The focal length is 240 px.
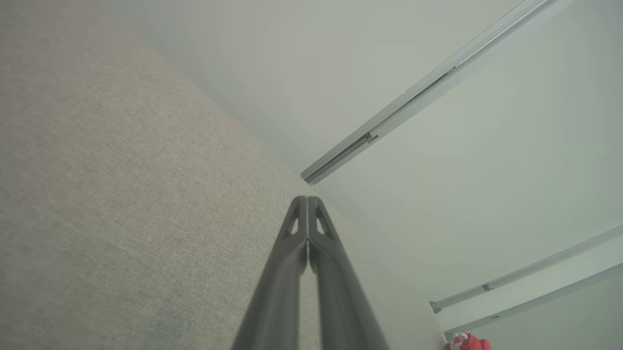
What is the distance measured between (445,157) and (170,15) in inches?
32.61

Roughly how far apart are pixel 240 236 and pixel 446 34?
0.63 metres

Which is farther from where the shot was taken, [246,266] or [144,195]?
[246,266]

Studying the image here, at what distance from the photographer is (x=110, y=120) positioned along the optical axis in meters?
0.20

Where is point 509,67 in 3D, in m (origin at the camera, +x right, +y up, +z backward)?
(0.503, 0.258, -0.583)

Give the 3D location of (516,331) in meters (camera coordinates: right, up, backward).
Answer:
(1.036, -0.813, -1.141)

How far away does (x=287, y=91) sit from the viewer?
63.3cm

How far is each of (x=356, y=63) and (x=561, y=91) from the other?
551 mm

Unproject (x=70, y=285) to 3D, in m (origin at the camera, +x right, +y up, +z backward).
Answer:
(-0.130, -0.063, -0.123)

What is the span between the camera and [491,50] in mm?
550

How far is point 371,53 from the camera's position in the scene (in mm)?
581

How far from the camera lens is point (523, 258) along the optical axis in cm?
97.9

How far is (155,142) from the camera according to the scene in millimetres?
226

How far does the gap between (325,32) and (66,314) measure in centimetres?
61.4

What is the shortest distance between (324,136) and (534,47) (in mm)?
559

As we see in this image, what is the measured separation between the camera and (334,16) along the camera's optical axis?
1.767 ft

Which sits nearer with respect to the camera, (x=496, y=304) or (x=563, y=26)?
(x=563, y=26)

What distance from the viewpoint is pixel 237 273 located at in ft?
0.68

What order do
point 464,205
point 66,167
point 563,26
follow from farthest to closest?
point 464,205 > point 563,26 > point 66,167

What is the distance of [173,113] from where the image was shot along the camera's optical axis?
0.27m

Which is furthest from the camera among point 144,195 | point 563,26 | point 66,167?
point 563,26

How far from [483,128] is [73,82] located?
85.7 centimetres

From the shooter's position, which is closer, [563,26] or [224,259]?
[224,259]
